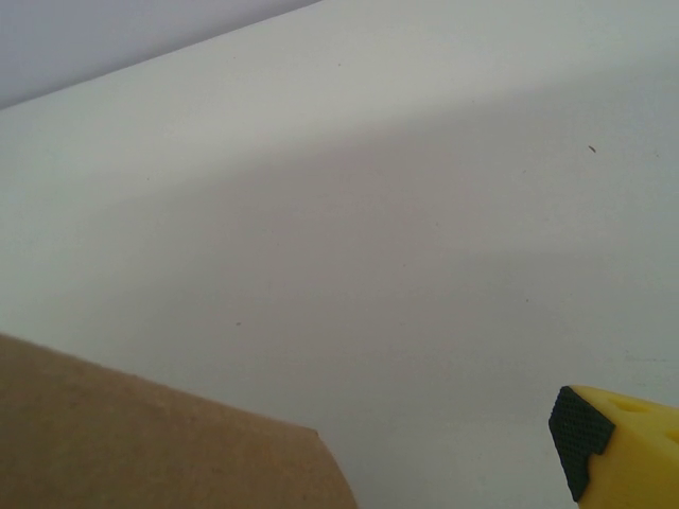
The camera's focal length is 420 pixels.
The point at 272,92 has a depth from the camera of 37.0 centimetres.
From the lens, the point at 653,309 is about 18.2 centimetres away.
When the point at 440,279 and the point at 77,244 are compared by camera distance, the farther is the point at 77,244.
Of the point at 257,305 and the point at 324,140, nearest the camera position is the point at 257,305.
